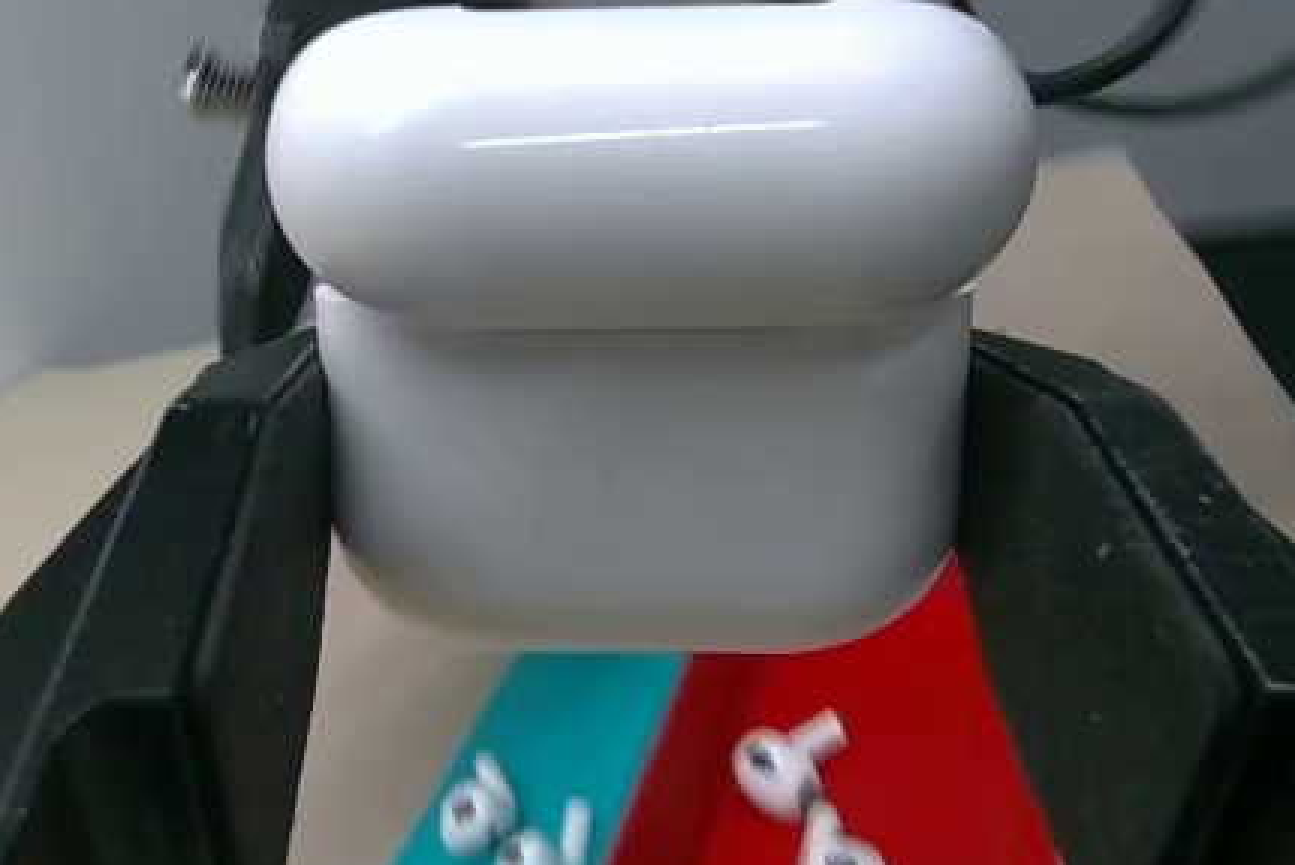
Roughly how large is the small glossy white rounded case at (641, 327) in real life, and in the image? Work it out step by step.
Real span ≈ 4.7 cm
Endpoints: (321, 335), (968, 320)
Span in pixels = sqrt((968 - 321)^2 + (335 - 320)^2) = 647 px
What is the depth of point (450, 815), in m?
0.271
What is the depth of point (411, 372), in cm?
8.5
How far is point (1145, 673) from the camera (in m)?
0.066
